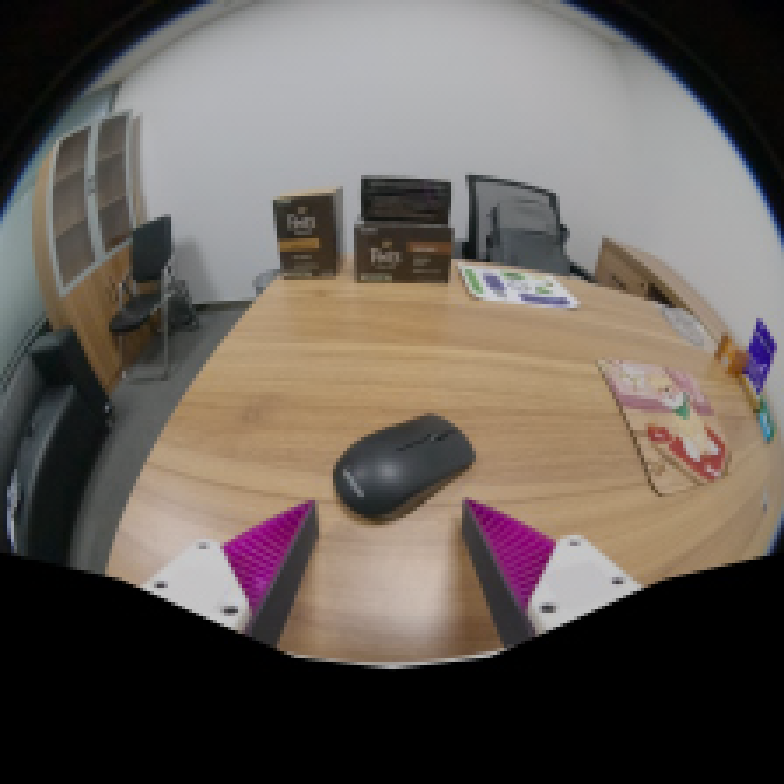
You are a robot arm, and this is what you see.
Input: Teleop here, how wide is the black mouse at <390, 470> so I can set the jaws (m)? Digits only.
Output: 0.059
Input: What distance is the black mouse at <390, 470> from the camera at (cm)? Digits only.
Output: 19.6
